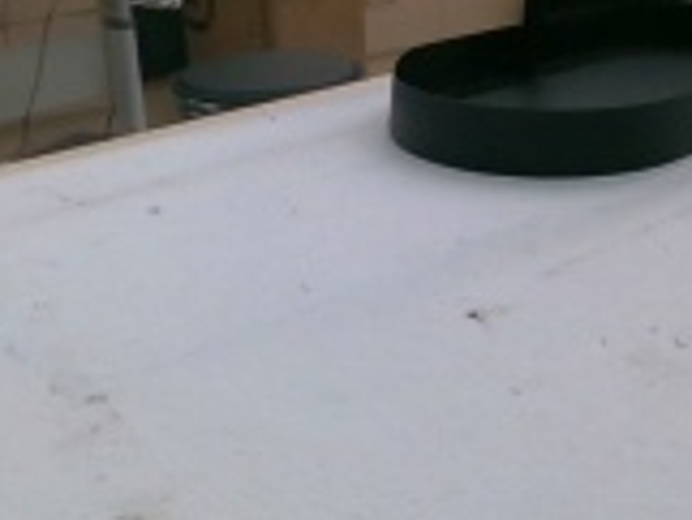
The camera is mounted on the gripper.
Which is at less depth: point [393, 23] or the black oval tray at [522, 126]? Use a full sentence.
Out of point [393, 23] and the black oval tray at [522, 126], closest to the camera is the black oval tray at [522, 126].
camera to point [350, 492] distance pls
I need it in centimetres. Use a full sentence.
Point [350, 492] appears at a camera distance of 21.5cm.
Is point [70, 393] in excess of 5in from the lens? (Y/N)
Y.
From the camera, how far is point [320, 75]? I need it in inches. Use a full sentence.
The z-distance from the camera to point [320, 75] is 54.6in.
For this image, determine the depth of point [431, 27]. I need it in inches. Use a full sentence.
Point [431, 27] lies at roughly 123.3in from the camera.
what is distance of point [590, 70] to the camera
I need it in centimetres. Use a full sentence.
Relative to the camera, point [590, 70] sits at a depth of 56.8cm.
